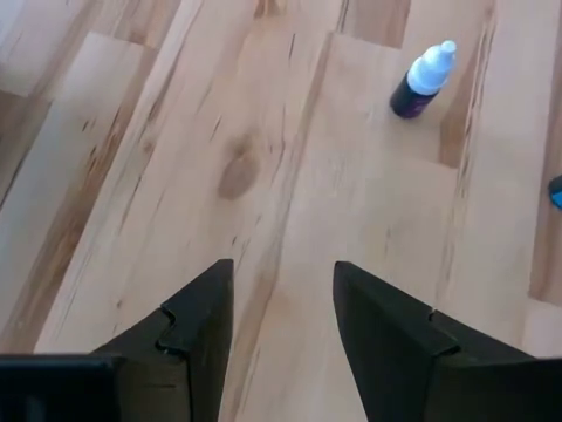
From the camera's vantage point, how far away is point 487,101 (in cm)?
22.1

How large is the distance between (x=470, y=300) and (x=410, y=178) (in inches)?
2.64

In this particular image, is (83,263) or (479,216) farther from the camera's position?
(479,216)

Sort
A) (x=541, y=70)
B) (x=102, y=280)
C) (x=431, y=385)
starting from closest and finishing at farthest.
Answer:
(x=431, y=385), (x=102, y=280), (x=541, y=70)

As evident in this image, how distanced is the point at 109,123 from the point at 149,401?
0.189 meters

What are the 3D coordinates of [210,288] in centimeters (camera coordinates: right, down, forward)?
(-1.6, 1.7, 8.3)

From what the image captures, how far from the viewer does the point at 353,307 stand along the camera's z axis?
0.092 meters

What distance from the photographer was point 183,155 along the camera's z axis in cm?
19.7

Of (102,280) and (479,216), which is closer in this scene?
(102,280)

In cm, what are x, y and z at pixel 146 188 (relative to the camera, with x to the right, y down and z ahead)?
(-6.9, -1.2, 19.1)

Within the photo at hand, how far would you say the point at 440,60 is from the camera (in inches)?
6.89

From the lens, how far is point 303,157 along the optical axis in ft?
0.665

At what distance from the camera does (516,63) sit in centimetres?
23.0

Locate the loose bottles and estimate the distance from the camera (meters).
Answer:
(419, 86), 0.188 meters

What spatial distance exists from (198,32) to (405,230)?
0.525ft

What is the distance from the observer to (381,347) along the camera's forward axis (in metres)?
0.078

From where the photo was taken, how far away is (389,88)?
0.218 meters

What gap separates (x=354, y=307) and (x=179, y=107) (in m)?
0.156
